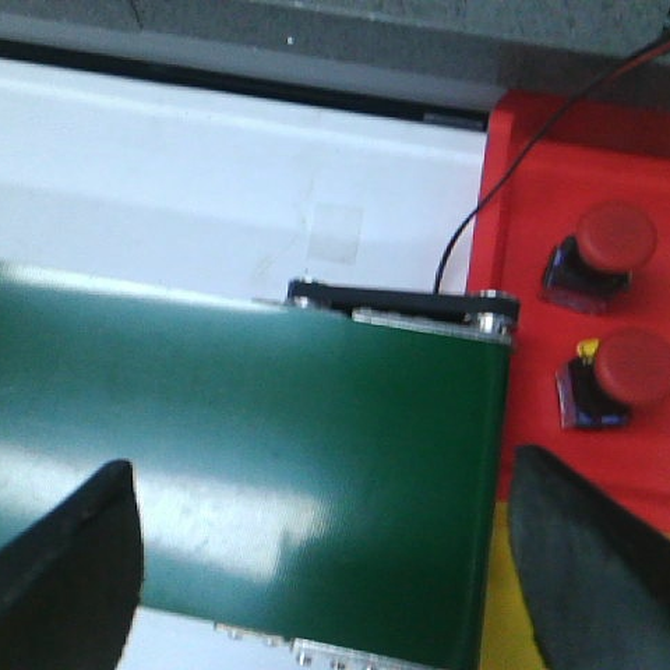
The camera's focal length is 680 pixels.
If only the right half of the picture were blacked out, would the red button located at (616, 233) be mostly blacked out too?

yes

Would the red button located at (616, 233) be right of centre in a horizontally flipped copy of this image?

no

